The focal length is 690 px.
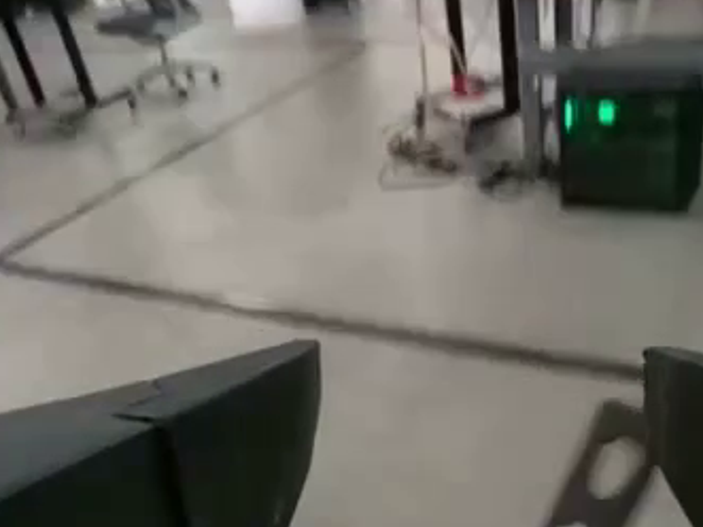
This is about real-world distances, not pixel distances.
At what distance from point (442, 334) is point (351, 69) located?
3.012 m

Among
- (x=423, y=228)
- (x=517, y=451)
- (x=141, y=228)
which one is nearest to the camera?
(x=517, y=451)

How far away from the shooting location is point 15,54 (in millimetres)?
4382

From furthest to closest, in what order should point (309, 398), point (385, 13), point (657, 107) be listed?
point (385, 13), point (657, 107), point (309, 398)

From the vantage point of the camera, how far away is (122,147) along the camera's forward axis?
3.915 m

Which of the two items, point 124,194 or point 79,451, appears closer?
point 79,451

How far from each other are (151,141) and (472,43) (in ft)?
6.015

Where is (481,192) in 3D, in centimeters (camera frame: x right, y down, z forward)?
(53.6, -29.1, 280.5)

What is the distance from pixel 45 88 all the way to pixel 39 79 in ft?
0.526

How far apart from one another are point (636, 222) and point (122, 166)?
100.10 inches

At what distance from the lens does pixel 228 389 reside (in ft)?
0.242

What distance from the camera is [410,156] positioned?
315.5 cm

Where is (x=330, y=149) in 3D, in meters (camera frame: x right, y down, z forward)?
(-0.096, -0.561, 3.456)

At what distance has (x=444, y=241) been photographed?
2.509 metres

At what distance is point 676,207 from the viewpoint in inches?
93.51

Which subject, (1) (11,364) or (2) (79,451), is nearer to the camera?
(2) (79,451)

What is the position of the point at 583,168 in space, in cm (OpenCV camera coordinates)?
(84.6, -34.4, 245.4)

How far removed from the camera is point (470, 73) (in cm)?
317.3

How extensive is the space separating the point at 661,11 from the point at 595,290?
107.7cm

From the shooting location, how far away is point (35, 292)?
2.683m

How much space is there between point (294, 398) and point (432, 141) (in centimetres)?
320.6

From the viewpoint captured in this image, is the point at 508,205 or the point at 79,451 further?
the point at 508,205

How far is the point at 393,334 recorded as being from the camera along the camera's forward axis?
2.083 metres
